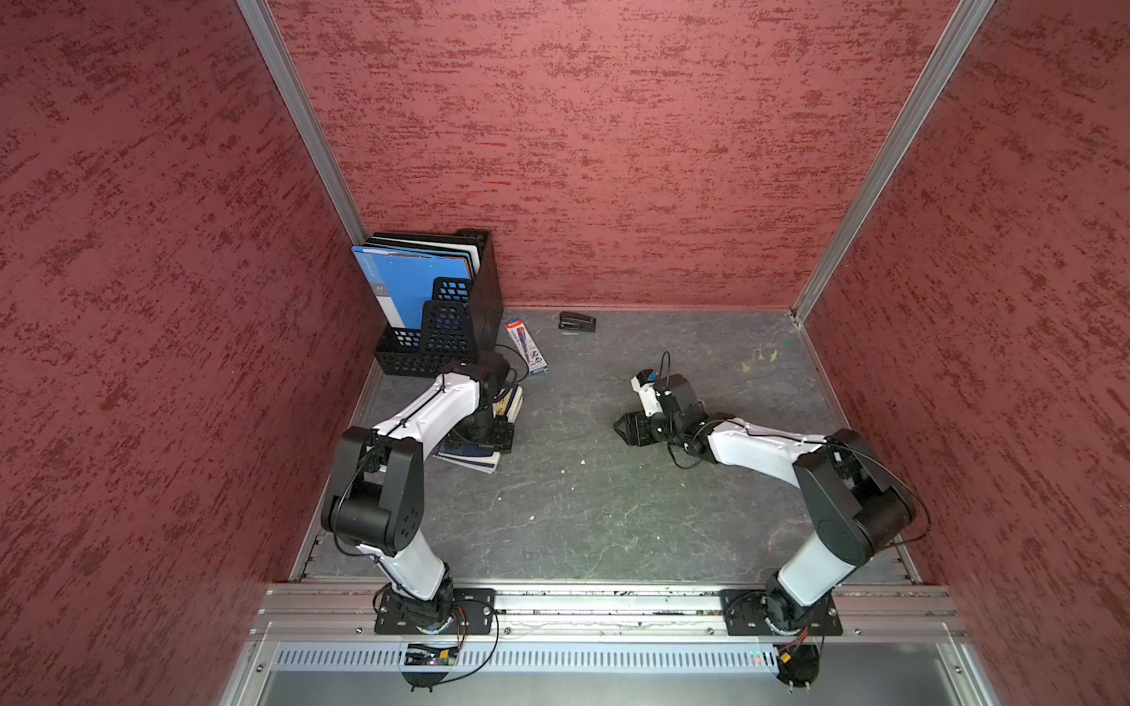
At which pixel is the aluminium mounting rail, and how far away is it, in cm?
(564, 614), 76.8 cm
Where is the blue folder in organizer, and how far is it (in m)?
(402, 282), 0.940 m
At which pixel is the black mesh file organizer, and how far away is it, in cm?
(464, 315), 87.5 cm
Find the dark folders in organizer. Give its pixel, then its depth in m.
(412, 242), 0.934 m
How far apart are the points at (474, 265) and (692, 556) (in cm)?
74.5
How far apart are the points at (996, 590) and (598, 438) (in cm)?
71.7
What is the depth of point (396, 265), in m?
0.897
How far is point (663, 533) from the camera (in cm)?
85.0
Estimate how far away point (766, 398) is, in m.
1.054
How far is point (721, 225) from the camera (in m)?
1.045
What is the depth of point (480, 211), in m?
1.019
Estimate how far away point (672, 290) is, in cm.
120.7
